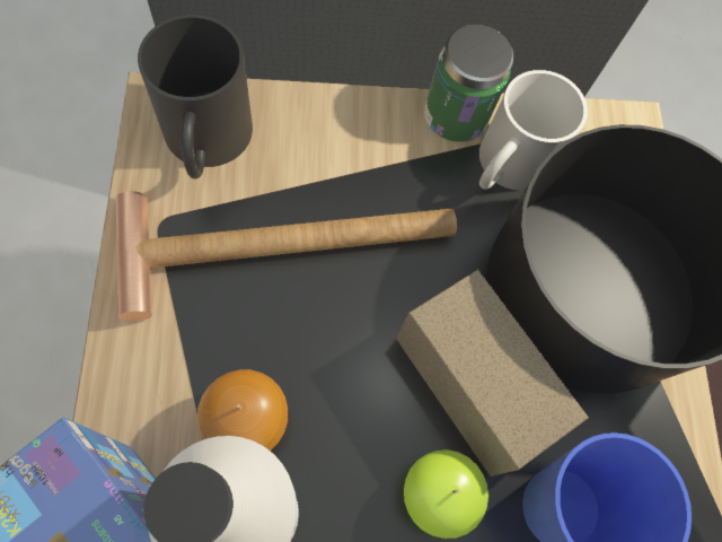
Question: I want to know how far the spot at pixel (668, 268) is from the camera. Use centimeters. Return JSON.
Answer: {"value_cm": 62.0}

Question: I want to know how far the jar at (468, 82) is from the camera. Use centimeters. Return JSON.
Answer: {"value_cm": 56.9}

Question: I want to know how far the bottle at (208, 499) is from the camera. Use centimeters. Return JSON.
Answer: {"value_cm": 24.0}

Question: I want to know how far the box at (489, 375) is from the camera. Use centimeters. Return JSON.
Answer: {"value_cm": 49.5}

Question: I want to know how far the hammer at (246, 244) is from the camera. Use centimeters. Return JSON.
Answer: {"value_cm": 57.3}

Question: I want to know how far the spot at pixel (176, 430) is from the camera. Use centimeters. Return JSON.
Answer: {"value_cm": 53.8}

